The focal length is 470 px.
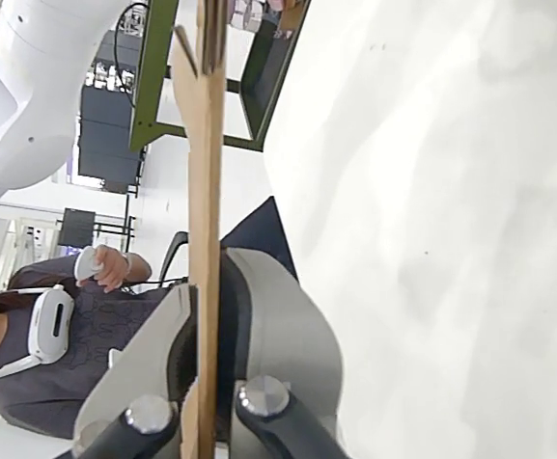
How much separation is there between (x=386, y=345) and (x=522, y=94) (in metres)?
0.205

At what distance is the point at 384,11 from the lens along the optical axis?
1.464ft

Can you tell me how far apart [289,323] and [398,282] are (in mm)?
293

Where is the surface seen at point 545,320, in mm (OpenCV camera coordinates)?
(141, 48, 250)

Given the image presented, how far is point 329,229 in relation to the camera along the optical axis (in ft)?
1.651

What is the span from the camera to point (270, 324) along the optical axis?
100mm

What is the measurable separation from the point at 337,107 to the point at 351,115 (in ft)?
0.132

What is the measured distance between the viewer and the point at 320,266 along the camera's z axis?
514 mm

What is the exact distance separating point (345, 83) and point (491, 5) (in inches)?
7.95

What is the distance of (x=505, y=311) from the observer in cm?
27.5

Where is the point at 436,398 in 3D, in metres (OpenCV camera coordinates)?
(0.108, 0.116, 0.315)

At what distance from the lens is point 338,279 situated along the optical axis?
0.470 m

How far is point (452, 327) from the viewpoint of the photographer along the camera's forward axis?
313 millimetres

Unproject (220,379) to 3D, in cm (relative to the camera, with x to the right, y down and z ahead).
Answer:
(-1.4, 3.5, 10.6)

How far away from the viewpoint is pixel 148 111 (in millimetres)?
1078

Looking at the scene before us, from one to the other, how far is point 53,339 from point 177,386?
0.923 meters

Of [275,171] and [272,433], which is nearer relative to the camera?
[272,433]

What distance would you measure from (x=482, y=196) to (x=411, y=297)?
0.093 m

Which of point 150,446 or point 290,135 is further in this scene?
point 290,135

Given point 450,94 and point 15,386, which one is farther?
point 15,386

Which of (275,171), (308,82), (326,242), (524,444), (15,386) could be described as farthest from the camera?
(15,386)

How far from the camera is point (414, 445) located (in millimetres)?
329

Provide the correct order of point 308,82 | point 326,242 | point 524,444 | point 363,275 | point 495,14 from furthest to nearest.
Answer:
point 308,82 → point 326,242 → point 363,275 → point 495,14 → point 524,444
